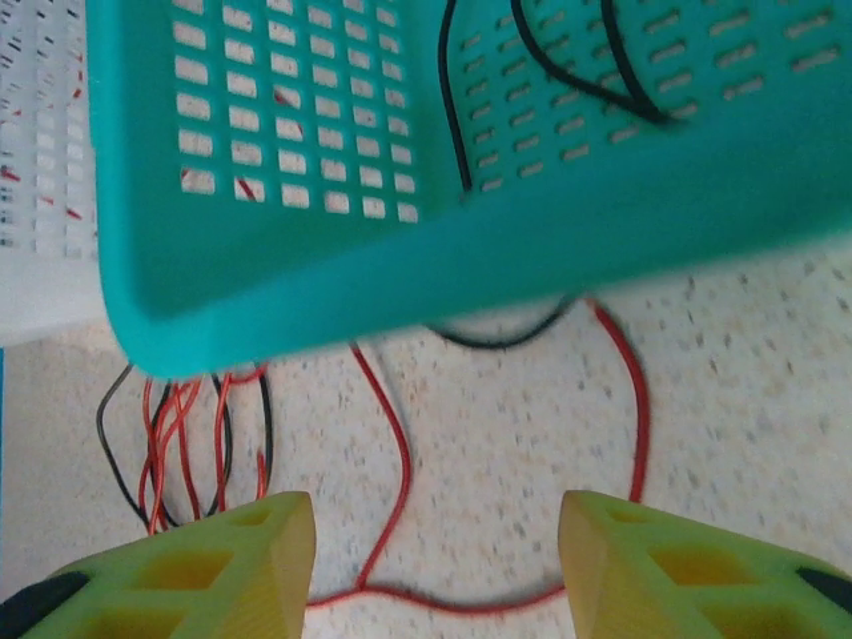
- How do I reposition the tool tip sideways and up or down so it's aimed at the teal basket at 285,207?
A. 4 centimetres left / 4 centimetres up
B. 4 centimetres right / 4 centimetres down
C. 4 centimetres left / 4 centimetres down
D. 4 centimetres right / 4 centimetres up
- A. 4 centimetres left / 4 centimetres up
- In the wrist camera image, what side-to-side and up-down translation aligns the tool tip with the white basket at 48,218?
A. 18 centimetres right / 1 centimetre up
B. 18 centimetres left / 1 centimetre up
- B. 18 centimetres left / 1 centimetre up
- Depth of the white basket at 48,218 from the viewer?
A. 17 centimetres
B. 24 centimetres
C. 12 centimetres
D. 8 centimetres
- B. 24 centimetres
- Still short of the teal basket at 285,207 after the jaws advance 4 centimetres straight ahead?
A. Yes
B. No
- A. Yes
